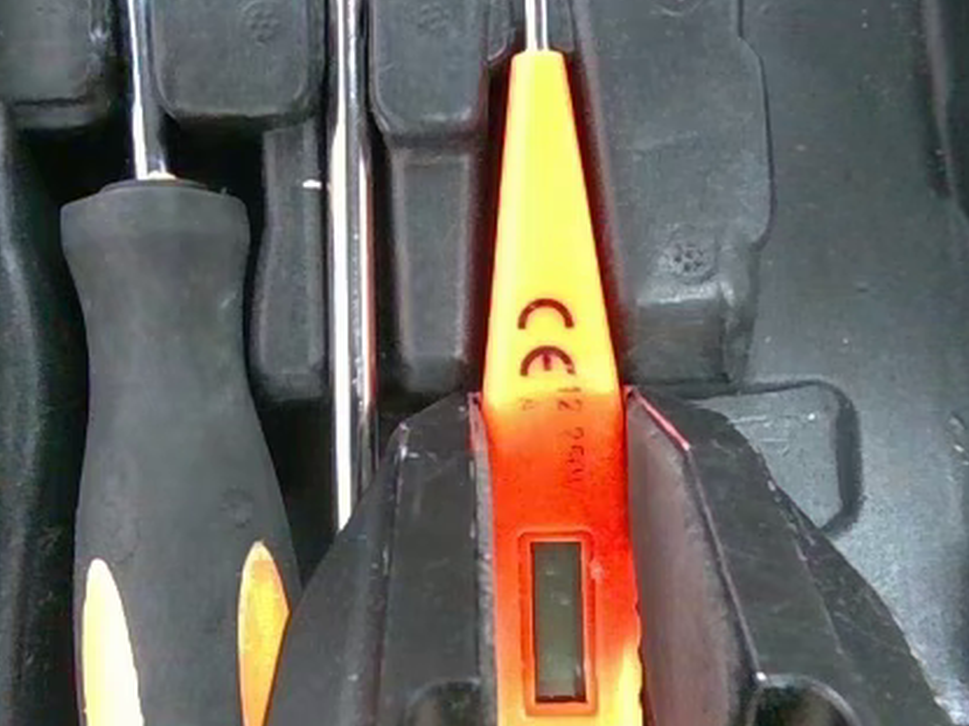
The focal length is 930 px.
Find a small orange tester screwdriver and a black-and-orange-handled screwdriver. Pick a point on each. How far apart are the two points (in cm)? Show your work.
Small orange tester screwdriver: pixel (554, 348), depth ≈ 9.8 cm
Black-and-orange-handled screwdriver: pixel (178, 517), depth ≈ 9.4 cm
Difference in the image plane ≈ 4.2 cm
Depth difference = 9.8 - 9.4 = 0.4 cm
Straight-line distance = sqrt(difference in the image plane^2 + depth difference^2) = sqrt(4.2^2 + 0.4^2) = 4.2 cm
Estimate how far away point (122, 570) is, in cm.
9.3
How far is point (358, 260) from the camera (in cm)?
10.1
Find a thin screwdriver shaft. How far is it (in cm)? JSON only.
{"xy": [344, 164], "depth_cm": 10.1}
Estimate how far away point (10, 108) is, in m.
0.096
